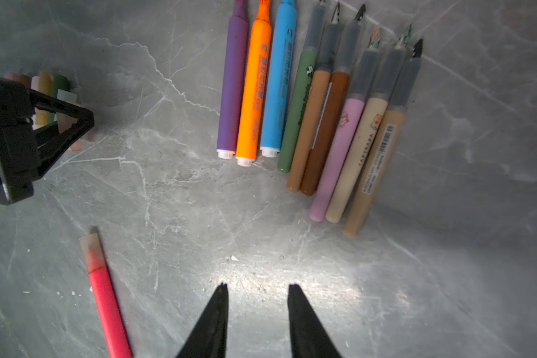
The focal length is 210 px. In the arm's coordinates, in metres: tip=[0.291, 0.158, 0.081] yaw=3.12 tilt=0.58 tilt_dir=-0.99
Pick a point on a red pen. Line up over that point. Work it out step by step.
Red pen: pixel (104, 299)
Going straight down, the gripper lands at: (285, 246)
Gap right in the image ≈ -0.182 m
Gap up in the image ≈ -0.065 m
Image right, in the arm's axes = (cos(yaw), sin(yaw)) = (cos(3.12), sin(3.12)) = (-1.000, 0.022)
Image up, in the arm's axes = (-sin(yaw), cos(yaw)) = (-0.022, -1.000)
Move = gap right × image right + gap up × image up = -0.182 × (-1.000, 0.022) + (-0.065) × (-0.022, -1.000) = (0.183, 0.061) m
New position = tip + move = (0.291, 0.158) + (0.183, 0.061) = (0.474, 0.219) m
Length of the move = √(0.183² + 0.061²) = 0.193 m
Lined up before the move (within 0.02 m)? 0.193 ≥ 0.02, so no
